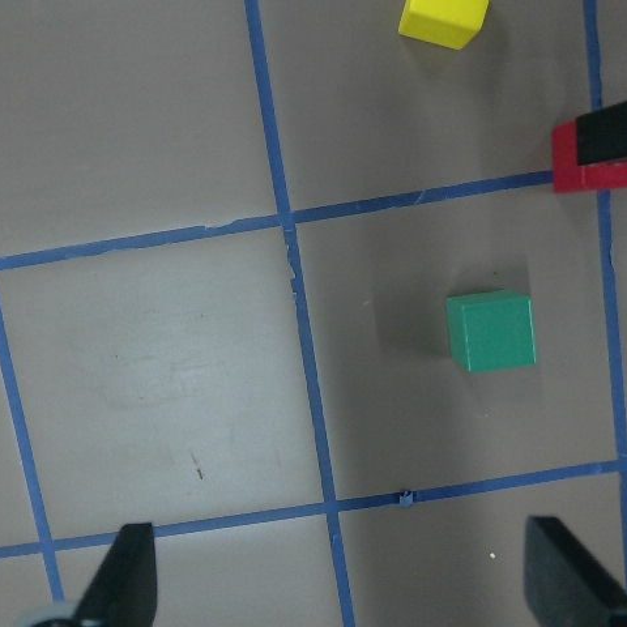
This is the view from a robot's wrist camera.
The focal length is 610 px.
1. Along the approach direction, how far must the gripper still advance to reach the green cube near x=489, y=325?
26.9 centimetres
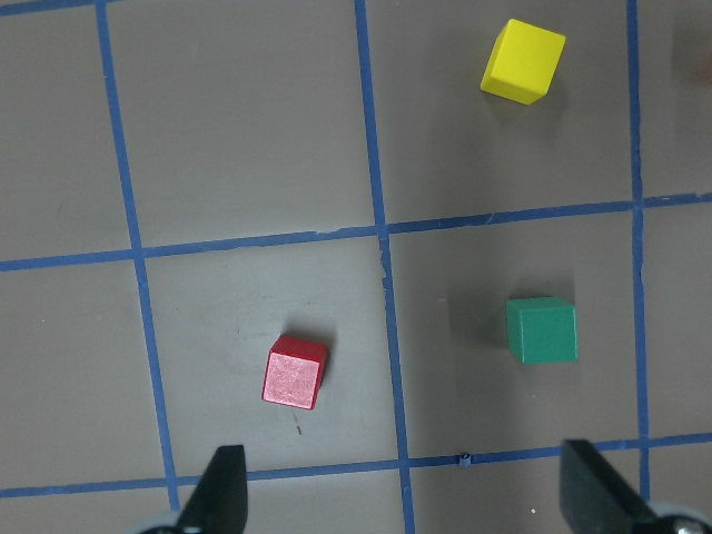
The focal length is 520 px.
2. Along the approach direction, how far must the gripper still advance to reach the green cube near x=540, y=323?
29.1 centimetres
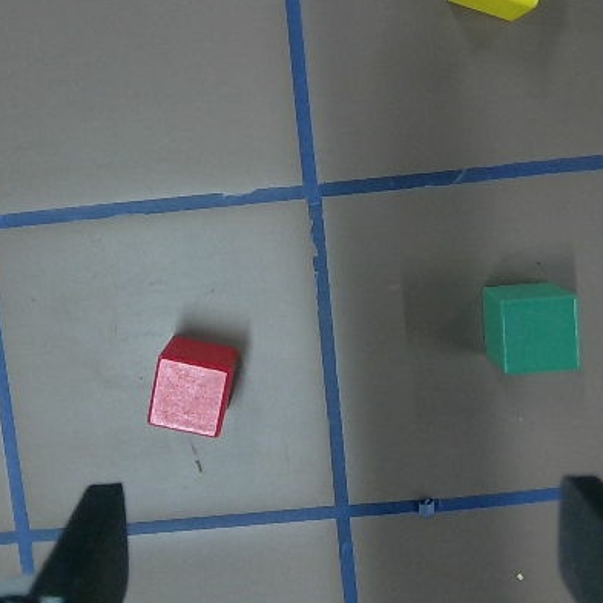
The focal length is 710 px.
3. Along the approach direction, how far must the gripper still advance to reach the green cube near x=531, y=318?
29.4 centimetres
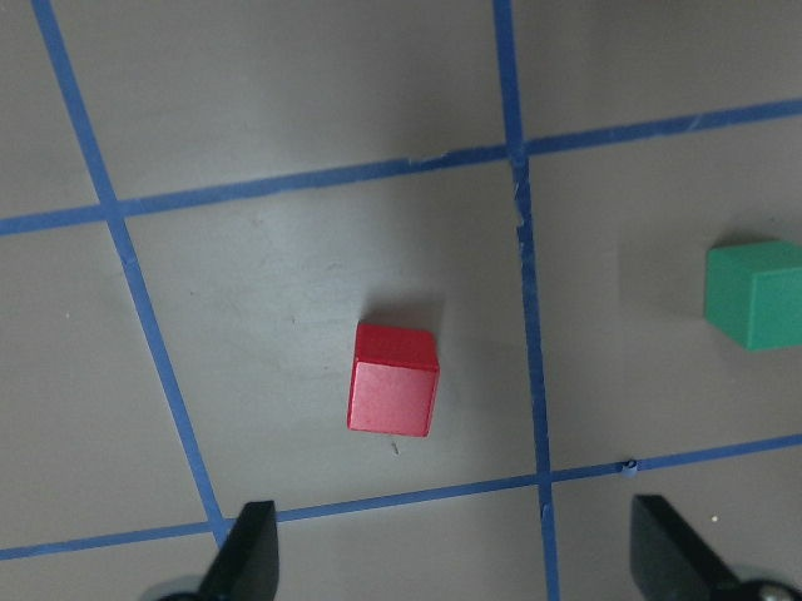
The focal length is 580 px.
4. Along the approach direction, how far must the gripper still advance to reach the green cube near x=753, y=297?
16.7 centimetres
